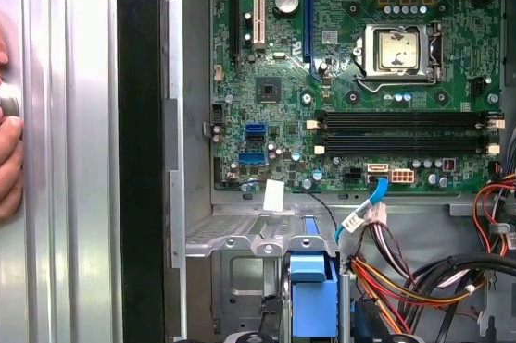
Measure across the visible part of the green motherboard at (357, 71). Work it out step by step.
True size ~ 24.5 cm
Edges: (213, 71), (500, 71)
Size in pixels = 500 - 213 = 287 px
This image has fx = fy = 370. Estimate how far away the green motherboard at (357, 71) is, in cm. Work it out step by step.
Distance from the camera = focal length * true size / size in pixels = 370 * 24.5 / 287 = 31.6 cm
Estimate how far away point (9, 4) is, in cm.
33.3
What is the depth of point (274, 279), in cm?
18.7
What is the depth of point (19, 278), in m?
0.339
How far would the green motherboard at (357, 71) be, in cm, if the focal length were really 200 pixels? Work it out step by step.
Distance from the camera = focal length * true size / size in pixels = 200 * 24.5 / 287 = 17.1 cm
